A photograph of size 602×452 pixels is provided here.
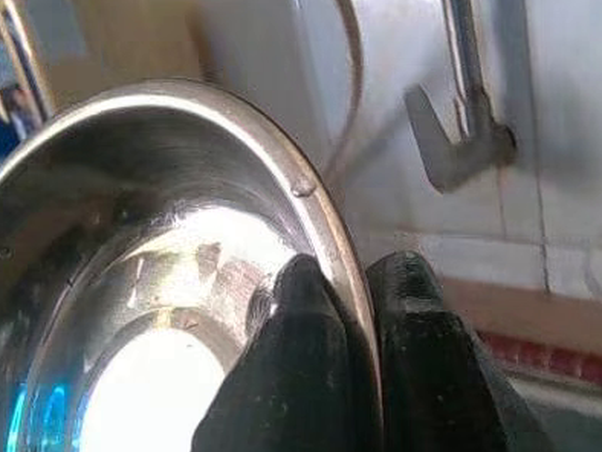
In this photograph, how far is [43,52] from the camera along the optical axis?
0.50m

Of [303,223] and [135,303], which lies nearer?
[303,223]

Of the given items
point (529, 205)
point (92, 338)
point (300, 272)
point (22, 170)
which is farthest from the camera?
point (529, 205)

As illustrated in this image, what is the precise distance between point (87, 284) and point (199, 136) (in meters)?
0.07

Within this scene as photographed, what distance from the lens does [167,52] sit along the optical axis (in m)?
0.57

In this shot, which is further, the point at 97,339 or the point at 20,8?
the point at 20,8

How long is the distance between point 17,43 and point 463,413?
53.2 cm

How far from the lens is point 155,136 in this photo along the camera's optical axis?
142mm

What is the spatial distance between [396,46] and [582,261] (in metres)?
0.20

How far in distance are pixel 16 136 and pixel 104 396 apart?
34.7cm

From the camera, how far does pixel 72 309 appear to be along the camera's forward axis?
7.21 inches

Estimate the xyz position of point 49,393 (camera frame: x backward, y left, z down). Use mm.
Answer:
(-182, 76, 51)

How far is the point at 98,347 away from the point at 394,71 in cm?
36.0

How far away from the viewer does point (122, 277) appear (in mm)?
175

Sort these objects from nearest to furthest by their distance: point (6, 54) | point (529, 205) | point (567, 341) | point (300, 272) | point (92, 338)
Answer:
point (300, 272) < point (92, 338) < point (567, 341) < point (529, 205) < point (6, 54)

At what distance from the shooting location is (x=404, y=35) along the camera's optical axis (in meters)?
0.46

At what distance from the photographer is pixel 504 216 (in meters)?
0.45

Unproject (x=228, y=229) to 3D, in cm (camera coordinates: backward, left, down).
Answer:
(-15.1, 1.8, 0.1)

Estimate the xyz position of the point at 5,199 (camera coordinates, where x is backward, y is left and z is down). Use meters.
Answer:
(-0.164, 0.079, -0.007)

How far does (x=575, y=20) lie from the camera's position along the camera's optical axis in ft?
1.21

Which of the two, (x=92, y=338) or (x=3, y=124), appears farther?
(x=3, y=124)

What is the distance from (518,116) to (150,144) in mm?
330

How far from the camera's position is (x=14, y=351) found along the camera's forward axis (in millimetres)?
183
